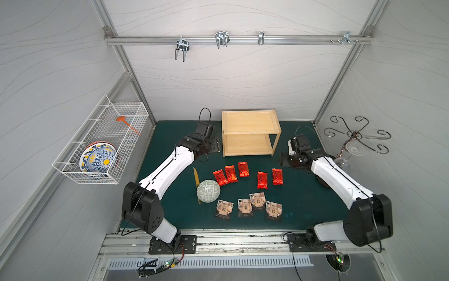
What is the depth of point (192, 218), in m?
0.829
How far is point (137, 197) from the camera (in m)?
0.479
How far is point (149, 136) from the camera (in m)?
1.210
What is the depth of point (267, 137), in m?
1.131
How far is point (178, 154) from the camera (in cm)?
54.6
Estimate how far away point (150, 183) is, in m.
0.456
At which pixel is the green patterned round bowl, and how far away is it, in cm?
(208, 190), 90.2 cm
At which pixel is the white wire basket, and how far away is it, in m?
(100, 152), 0.636 m
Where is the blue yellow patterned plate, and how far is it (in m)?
(99, 156), 0.632 m
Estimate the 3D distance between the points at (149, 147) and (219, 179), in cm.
52.4
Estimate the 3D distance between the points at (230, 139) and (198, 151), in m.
0.536
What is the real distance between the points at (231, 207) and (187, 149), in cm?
44.7
